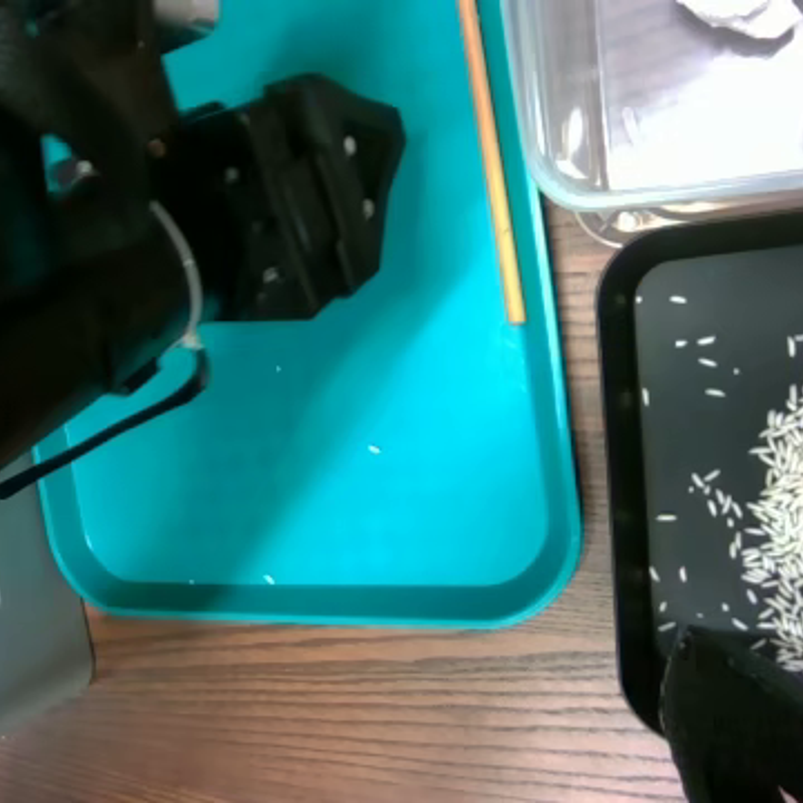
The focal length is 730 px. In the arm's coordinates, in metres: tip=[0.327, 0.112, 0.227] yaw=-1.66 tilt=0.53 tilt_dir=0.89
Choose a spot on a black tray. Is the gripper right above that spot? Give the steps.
Black tray: at (759, 297)
Where the gripper would land: (554, 416)
Offset right in the image ≈ 0.069 m
Offset up in the image ≈ 0.048 m
Image right, in the arm's axes = (cos(yaw), sin(yaw)) = (cos(-1.66), sin(-1.66)) = (-0.089, -0.996)
Image up, in the arm's axes = (-sin(yaw), cos(yaw)) = (0.996, -0.089)
Move = offset right × image right + offset up × image up = 0.069 × (-0.089, -0.996) + 0.048 × (0.996, -0.089) = (0.042, -0.073) m
Goal = tip + move = (0.327, 0.112) + (0.042, -0.073) = (0.369, 0.039) m
Length of the move = √(0.042² + (-0.073)²) = 0.084 m
Lined up (within 0.02 m)? 0.084 ≥ 0.02, so no
